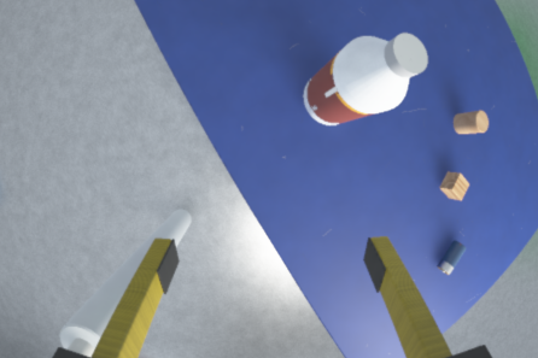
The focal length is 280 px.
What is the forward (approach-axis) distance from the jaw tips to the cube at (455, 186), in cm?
17.9 cm.
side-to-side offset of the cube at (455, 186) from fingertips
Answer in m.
0.262 m right.
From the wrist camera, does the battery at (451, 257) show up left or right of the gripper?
Right.
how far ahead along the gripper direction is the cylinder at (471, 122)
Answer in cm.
20.1 cm.
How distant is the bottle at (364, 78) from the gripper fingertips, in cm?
14.3 cm.
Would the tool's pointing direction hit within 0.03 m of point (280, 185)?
No.
